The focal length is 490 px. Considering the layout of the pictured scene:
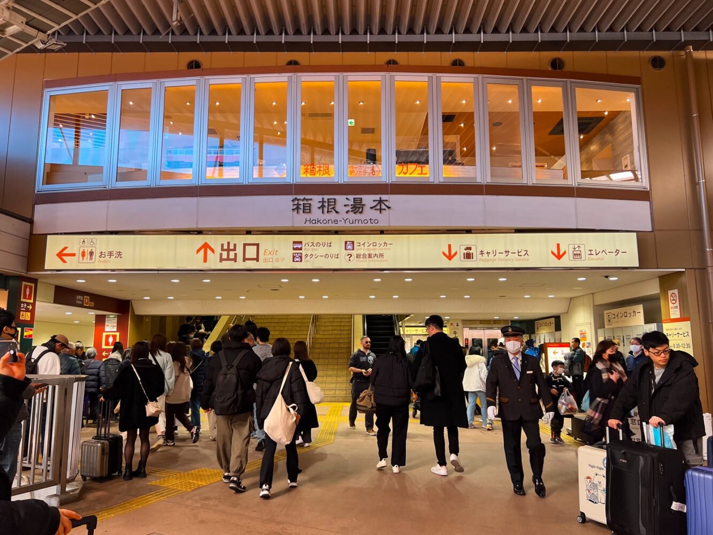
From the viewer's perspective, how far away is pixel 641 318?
36.1ft

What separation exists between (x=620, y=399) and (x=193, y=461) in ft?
16.1

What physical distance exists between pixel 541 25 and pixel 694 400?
8268mm

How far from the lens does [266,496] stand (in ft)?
15.0

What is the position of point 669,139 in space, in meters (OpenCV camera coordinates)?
(6.19, -2.52, 9.64)

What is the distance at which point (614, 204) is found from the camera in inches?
363

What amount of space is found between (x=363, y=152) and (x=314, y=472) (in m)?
5.86

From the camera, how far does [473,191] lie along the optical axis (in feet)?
29.7

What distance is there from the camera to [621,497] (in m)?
3.42

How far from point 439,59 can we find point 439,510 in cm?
861

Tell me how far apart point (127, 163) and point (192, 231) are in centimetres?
189

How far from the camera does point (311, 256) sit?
8766 mm

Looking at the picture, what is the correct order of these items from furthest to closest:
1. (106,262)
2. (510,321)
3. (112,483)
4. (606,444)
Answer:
1. (510,321)
2. (106,262)
3. (112,483)
4. (606,444)

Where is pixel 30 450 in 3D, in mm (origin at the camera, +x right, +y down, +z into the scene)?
(-2992, 1678, 4477)

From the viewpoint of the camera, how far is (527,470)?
5.71 metres

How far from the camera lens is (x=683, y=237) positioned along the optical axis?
927 centimetres

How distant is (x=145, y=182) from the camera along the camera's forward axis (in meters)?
9.26

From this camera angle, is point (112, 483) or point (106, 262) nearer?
point (112, 483)

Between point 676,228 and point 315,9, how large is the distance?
26.0ft

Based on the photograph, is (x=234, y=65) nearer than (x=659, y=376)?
No

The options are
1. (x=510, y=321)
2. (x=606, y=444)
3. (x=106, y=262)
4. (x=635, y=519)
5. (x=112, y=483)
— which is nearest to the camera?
(x=635, y=519)

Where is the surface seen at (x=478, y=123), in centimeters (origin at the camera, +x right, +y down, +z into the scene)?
(234, -276, 932)

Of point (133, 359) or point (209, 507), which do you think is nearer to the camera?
point (209, 507)
